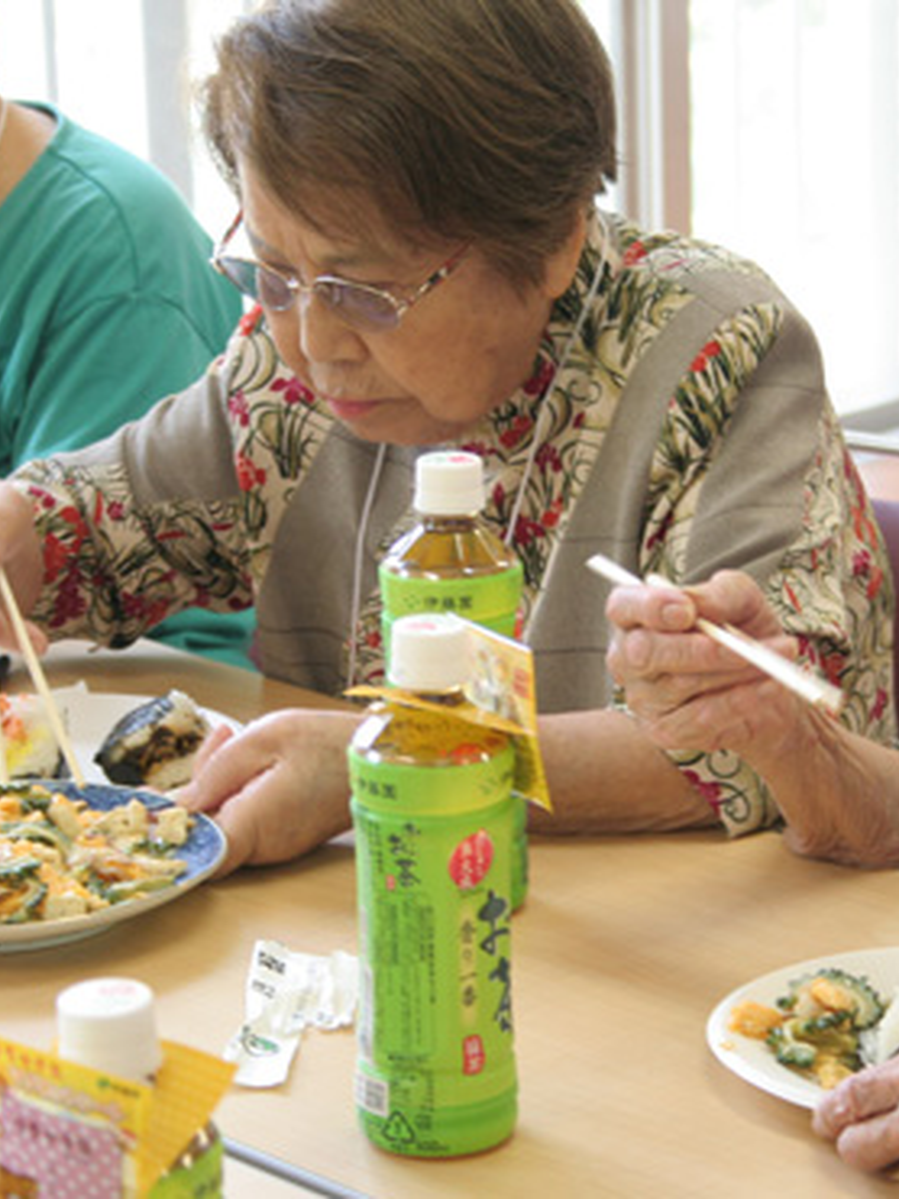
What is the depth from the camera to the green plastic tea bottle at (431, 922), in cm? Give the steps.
Opposite edges: (427, 616), (434, 1159)
True span parallel to the image plane ≈ 28.1 cm
Apparent span = √((434 - 427)² + (1159 - 616)²) = 543 px
Focal length ≈ 2030 px
Distance from the camera = focal length × true span / apparent span = 2030 × 28.1 / 543 = 105.1 cm
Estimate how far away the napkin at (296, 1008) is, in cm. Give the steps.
Opposite edges: (273, 941), (273, 1089)
True span parallel to the image plane ≈ 9.6 cm
Apparent span = 1089 - 941 = 148 px
Distance from the camera = focal length × true span / apparent span = 2030 × 9.6 / 148 = 131.7 cm
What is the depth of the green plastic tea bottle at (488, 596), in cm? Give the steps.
Opposite edges: (428, 453), (517, 912)
True span parallel to the image plane ≈ 31.4 cm
Apparent span = √((517 - 428)² + (912 - 453)²) = 468 px
Distance from the camera = focal length × true span / apparent span = 2030 × 31.4 / 468 = 136.2 cm
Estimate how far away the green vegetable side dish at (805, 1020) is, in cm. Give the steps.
Opposite edges: (734, 1005), (862, 1066)
True span parallel to the image plane ≈ 8.8 cm
Apparent span = √((862 - 734)² + (1066 - 1005)²) = 142 px
Distance from the camera = focal length × true span / apparent span = 2030 × 8.8 / 142 = 125.8 cm
